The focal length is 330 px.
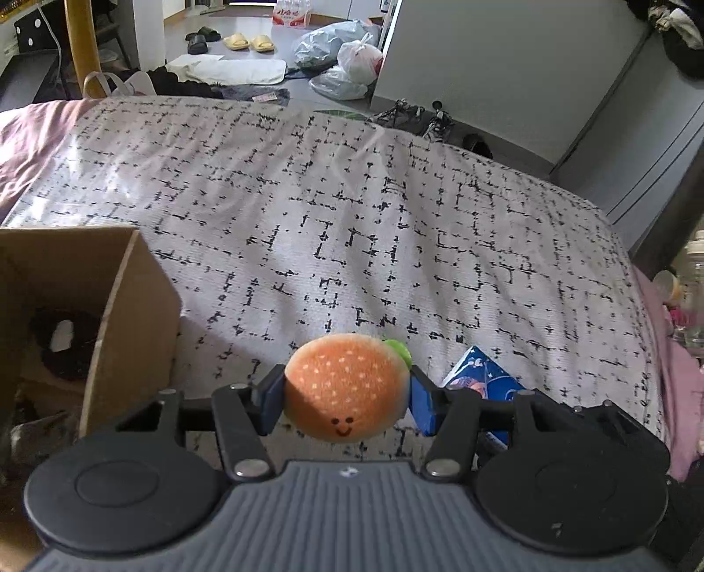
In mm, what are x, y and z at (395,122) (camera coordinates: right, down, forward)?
(169, -608, 1043)

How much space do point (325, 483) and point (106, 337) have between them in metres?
0.114

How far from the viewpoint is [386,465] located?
6.1cm

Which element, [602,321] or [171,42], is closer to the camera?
[602,321]

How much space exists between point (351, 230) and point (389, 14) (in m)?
1.333

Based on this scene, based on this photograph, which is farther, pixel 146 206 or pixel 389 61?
pixel 389 61

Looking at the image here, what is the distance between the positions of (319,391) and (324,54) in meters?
1.439

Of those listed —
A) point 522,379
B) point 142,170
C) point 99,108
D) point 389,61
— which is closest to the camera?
point 522,379

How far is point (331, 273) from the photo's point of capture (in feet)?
0.835

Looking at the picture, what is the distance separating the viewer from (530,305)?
0.279 meters

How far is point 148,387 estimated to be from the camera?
145 millimetres

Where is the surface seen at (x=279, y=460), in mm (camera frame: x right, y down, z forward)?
(-42, 102, 179)

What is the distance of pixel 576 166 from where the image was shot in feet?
3.519

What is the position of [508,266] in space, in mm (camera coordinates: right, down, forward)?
(161, -27, 299)

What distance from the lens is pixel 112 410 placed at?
0.108 metres

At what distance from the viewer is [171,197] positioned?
263 millimetres

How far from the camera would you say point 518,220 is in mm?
325

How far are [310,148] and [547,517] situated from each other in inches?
14.20

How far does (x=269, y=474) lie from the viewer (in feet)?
0.189

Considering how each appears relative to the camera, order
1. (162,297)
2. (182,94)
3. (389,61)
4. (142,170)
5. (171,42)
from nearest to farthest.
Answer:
(162,297), (142,170), (182,94), (389,61), (171,42)

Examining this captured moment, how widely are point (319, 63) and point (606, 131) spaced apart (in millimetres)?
1222

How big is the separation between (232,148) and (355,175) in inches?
5.36

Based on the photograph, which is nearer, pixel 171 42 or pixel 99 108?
pixel 99 108
